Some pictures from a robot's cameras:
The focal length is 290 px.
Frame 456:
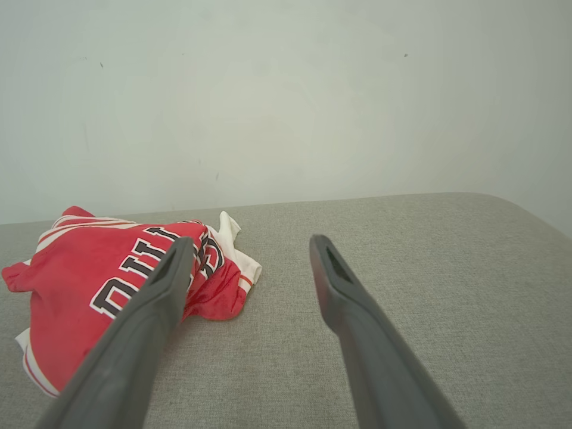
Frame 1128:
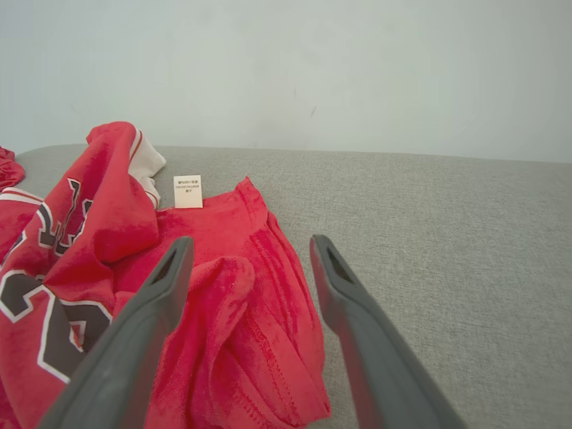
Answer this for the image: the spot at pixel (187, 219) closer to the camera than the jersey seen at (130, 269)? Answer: No.
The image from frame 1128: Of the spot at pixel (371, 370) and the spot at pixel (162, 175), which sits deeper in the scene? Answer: spot at pixel (162, 175)
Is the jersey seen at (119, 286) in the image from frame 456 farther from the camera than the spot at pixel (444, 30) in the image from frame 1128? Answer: No.
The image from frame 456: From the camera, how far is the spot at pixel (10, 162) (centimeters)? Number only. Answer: 63.6
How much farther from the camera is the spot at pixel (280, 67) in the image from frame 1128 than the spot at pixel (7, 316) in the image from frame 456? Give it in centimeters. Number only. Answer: 26.6
